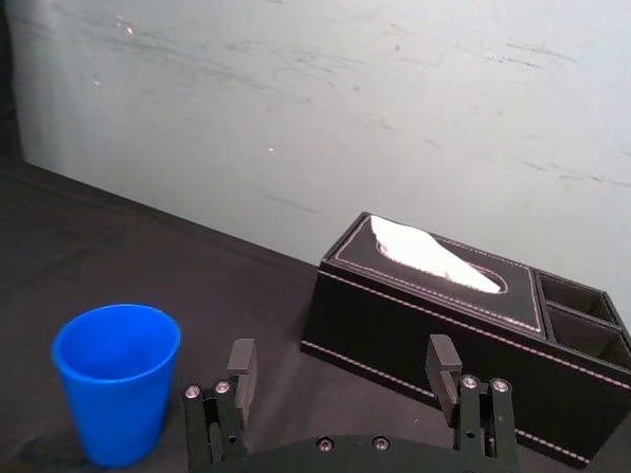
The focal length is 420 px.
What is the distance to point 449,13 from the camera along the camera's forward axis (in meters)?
0.58

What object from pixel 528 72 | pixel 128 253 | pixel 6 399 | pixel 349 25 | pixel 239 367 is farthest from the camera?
pixel 349 25

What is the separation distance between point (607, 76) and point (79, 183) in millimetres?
720

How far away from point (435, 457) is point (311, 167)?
2.135 ft

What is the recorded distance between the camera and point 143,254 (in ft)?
1.49

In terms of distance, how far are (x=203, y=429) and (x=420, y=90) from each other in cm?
60.0

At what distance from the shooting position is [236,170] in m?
0.80

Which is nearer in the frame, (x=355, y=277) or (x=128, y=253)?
(x=355, y=277)

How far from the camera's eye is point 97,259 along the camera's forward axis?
42.9 centimetres

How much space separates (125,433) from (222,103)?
25.16 inches

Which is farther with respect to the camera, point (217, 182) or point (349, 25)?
point (217, 182)

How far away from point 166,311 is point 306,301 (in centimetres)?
13.8

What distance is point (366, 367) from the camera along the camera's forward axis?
1.136ft

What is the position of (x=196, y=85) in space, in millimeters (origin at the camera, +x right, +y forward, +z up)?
(-217, 763, 275)

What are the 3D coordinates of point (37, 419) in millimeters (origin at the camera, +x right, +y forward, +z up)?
(-179, 262, -118)

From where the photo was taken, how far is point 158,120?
81.8 centimetres

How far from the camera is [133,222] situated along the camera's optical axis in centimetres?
50.9

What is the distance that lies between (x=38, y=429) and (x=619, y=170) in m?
0.71

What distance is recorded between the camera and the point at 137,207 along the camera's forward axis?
54.3 cm

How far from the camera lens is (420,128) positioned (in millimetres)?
650

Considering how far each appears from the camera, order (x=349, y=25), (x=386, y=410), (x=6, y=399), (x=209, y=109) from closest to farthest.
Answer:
(x=6, y=399) → (x=386, y=410) → (x=349, y=25) → (x=209, y=109)

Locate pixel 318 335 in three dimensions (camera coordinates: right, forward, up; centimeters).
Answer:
(0.2, 35.2, -8.5)

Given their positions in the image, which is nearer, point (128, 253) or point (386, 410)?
point (386, 410)
